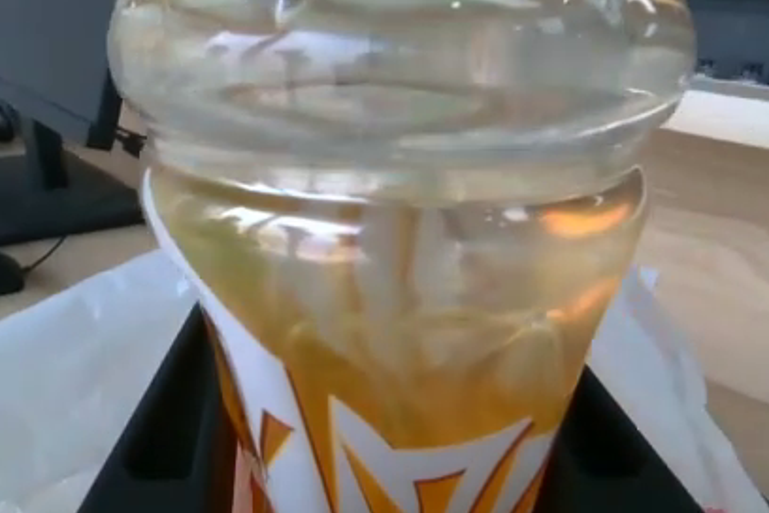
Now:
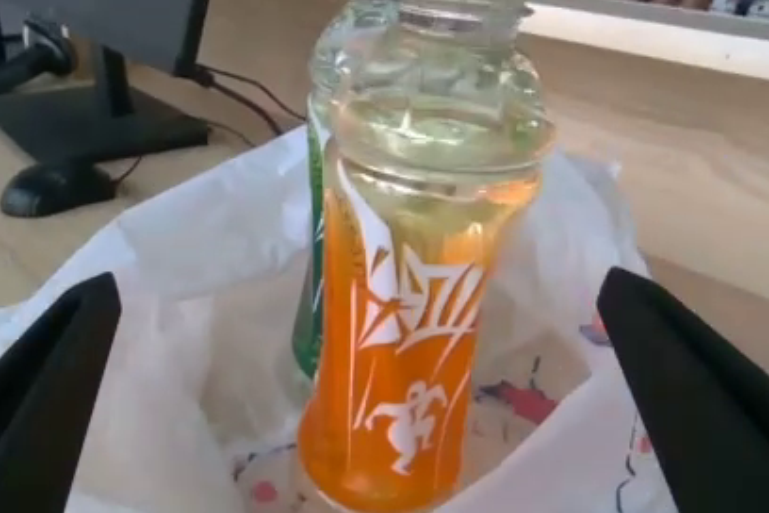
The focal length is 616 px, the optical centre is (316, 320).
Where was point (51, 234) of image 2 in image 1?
out of view
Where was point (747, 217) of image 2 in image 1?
out of view
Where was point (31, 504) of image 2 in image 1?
on the gripper
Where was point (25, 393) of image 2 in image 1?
on the gripper
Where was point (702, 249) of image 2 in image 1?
[749, 365]
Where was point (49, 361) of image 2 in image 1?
on the gripper
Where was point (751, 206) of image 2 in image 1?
out of view
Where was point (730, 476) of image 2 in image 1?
on the gripper
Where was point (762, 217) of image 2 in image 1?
out of view
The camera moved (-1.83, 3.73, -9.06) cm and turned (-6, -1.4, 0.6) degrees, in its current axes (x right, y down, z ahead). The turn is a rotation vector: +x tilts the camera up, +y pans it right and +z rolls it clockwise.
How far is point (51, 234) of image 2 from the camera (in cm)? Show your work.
Match in image 1: out of view, so can't triangulate
Depth ≈ 40.1 cm
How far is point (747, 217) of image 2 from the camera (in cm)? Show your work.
Match in image 1: out of view, so can't triangulate
Depth ≈ 40.6 cm
